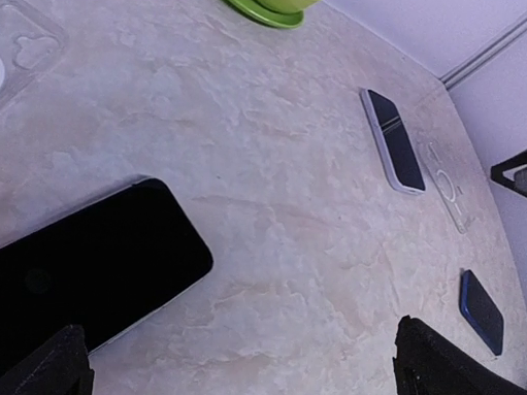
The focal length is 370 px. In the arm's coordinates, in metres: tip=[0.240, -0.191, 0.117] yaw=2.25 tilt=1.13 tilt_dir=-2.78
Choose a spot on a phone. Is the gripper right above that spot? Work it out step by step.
Phone: at (104, 266)
Where the gripper would land: (128, 358)
Error right in the picture ≈ -0.021 m
Error up in the picture ≈ 0.048 m
Picture right, in the arm's axes = (cos(yaw), sin(yaw)) = (cos(2.25), sin(2.25)) = (-0.628, 0.778)
Picture up, in the arm's axes = (-sin(yaw), cos(yaw)) = (-0.778, -0.628)
Move = error right × picture right + error up × picture up = -0.021 × (-0.628, 0.778) + 0.048 × (-0.778, -0.628) = (-0.024, -0.046) m
Target = tip + move = (0.240, -0.191) + (-0.024, -0.046) = (0.216, -0.237) m
Length of the move = √((-0.024)² + (-0.046)²) = 0.052 m
Lined up (within 0.02 m)? 0.052 ≥ 0.02, so no
